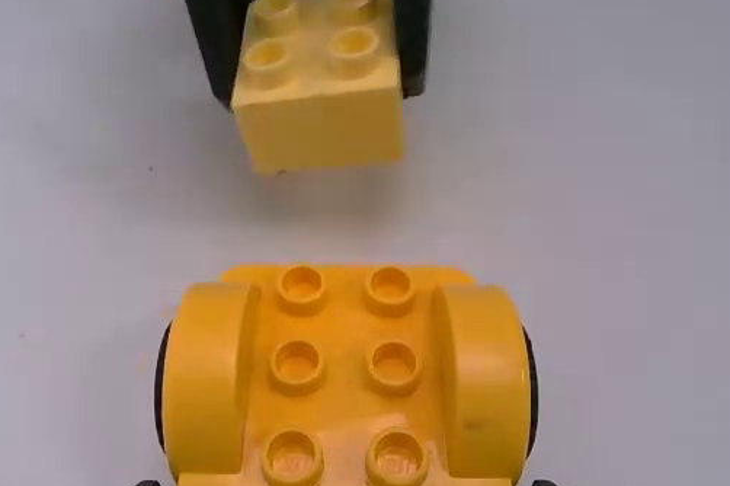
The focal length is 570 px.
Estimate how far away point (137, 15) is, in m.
0.198
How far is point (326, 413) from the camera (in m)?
0.089
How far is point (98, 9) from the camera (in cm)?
20.1
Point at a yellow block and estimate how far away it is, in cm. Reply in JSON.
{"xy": [316, 101], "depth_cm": 10.4}
